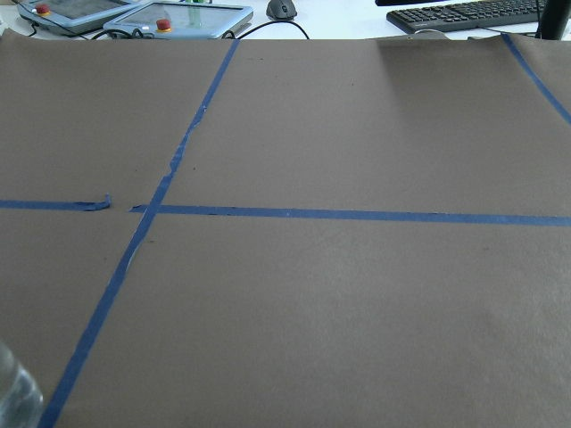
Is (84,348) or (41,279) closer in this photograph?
(84,348)

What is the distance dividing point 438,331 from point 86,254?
9.91 inches

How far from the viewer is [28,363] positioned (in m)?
0.241

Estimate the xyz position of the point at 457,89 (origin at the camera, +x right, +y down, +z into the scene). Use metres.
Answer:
(0.206, -0.149, 0.499)

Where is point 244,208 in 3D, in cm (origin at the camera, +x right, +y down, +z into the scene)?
(-3.5, -0.4, 34.3)

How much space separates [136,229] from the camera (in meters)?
0.326

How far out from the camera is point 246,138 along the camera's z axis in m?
0.425

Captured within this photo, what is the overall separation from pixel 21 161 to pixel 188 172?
0.553 ft

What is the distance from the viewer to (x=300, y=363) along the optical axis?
23.8 cm

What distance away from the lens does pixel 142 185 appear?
369 mm

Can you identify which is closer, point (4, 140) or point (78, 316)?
point (78, 316)

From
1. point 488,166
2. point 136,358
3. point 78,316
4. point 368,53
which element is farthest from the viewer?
point 368,53

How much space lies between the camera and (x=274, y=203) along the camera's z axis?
0.346m

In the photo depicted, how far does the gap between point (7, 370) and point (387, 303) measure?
231 mm

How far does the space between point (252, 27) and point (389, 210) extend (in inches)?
32.32

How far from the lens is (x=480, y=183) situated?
36.1 cm

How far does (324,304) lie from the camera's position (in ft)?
0.882

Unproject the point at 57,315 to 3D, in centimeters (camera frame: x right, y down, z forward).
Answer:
(-14.8, 6.6, 26.6)

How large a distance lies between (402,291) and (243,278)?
0.109m

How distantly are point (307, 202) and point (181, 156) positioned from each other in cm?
14.0

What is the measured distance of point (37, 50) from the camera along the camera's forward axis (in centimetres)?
63.0

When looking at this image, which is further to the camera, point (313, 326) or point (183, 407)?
point (313, 326)

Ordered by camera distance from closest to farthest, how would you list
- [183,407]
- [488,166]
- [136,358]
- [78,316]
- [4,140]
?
[183,407] → [136,358] → [78,316] → [488,166] → [4,140]
